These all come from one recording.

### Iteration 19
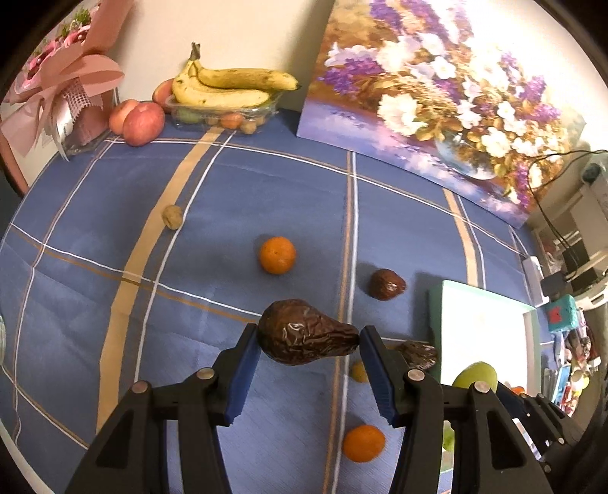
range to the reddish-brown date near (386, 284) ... 22.8 cm
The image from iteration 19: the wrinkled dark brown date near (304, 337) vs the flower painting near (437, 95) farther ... the flower painting

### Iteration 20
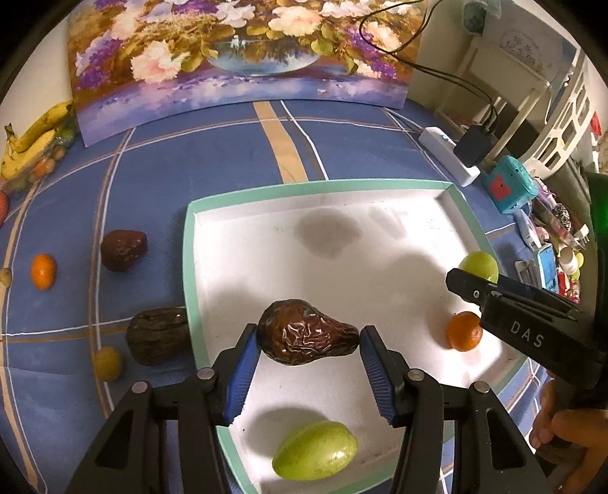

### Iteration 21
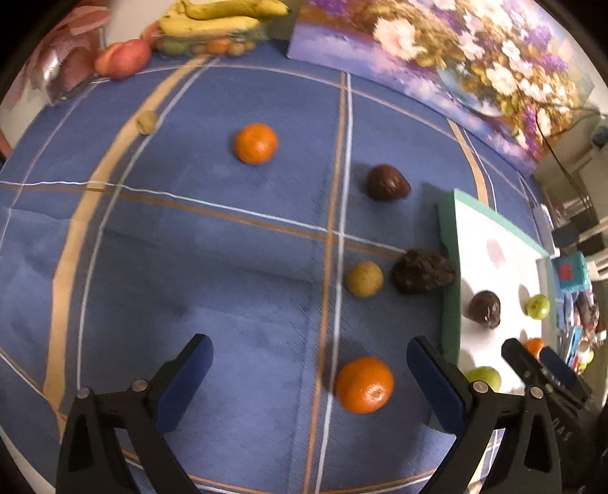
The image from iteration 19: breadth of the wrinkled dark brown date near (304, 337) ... 2.9 cm
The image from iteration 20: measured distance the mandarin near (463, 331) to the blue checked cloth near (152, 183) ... 32.4 cm
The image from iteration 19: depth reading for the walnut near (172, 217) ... 21.5 cm
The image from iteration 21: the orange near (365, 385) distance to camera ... 12.5 cm
